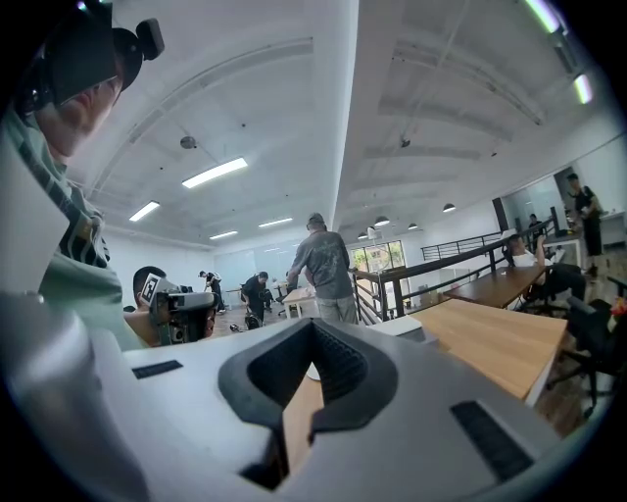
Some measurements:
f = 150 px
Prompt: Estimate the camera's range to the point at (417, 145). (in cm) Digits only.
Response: 290.0

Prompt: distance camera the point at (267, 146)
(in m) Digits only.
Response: 2.590

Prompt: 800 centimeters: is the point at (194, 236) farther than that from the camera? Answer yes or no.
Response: No.

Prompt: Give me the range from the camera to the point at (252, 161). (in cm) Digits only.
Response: 290.1

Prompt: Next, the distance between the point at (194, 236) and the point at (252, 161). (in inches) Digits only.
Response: 156.3

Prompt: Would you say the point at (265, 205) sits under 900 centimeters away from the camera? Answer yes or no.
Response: Yes.

